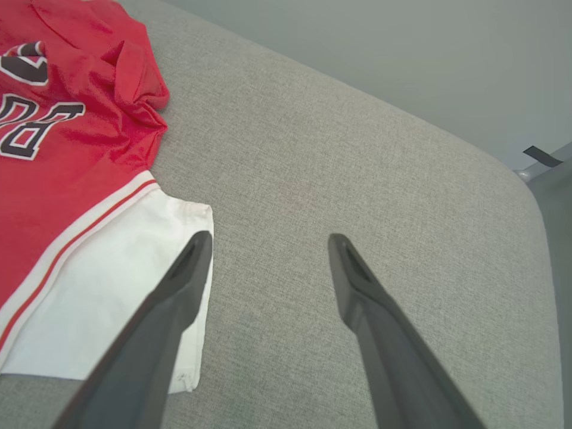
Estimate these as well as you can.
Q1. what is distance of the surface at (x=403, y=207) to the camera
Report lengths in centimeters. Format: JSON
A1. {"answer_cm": 29.7}

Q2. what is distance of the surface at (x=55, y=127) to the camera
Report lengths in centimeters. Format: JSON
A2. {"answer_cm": 20.5}

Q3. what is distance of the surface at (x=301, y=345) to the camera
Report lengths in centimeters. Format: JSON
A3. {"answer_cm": 21.3}

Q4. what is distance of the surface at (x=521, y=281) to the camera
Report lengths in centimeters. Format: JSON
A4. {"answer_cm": 31.0}

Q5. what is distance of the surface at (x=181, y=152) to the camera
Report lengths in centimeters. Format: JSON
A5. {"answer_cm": 24.3}

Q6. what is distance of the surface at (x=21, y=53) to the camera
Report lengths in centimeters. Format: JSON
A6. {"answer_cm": 19.2}

